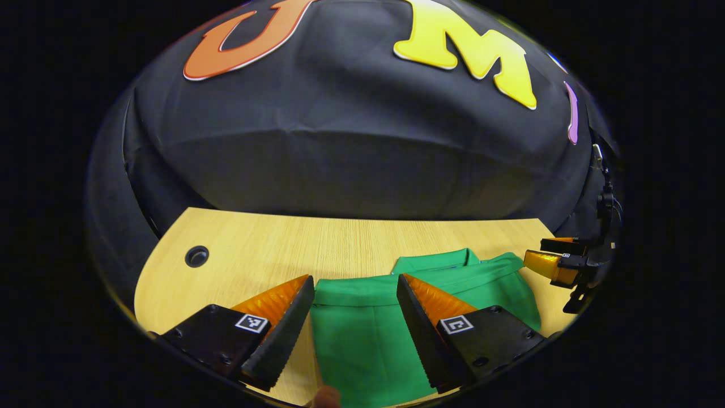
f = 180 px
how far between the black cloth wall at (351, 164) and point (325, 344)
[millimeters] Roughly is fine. approx. 287 millimetres
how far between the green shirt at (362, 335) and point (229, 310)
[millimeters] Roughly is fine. approx. 156 millimetres
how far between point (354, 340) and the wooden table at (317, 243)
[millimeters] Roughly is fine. approx. 179 millimetres
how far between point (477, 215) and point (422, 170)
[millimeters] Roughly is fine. approx. 217 millimetres
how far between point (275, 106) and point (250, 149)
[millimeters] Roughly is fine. approx. 92 millimetres
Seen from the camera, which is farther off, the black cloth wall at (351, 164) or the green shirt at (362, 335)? the black cloth wall
